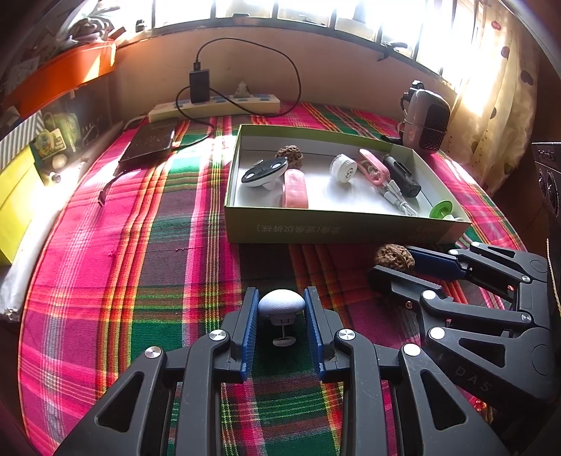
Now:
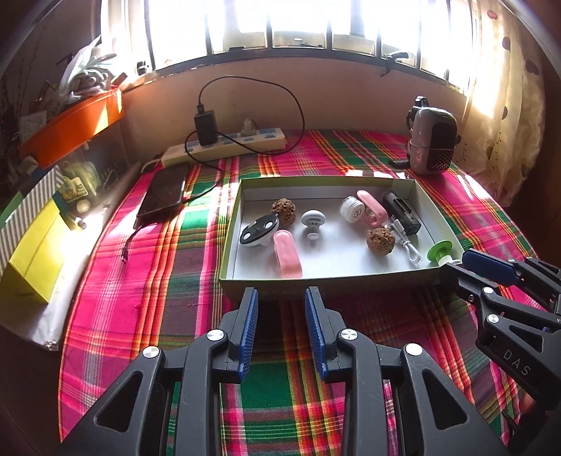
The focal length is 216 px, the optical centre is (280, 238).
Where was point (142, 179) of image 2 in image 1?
[125, 134]
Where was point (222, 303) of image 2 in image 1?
[219, 246]
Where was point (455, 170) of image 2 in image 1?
[442, 155]
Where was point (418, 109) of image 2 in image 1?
[415, 91]
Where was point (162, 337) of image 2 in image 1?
[141, 289]
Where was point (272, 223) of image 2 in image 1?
[280, 164]
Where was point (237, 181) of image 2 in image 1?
[231, 133]
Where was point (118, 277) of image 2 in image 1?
[91, 225]
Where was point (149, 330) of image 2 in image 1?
[125, 281]
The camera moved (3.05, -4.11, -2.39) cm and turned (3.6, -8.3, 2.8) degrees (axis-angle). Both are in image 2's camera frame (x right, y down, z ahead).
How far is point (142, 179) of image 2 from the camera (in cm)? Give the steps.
Match in image 1: (125, 134)
Lens distortion: too large to triangulate
Depth ≈ 37.6 cm
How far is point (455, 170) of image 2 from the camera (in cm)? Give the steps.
Match in image 1: (442, 155)
Lens distortion: too large to triangulate
Depth ≈ 37.3 cm
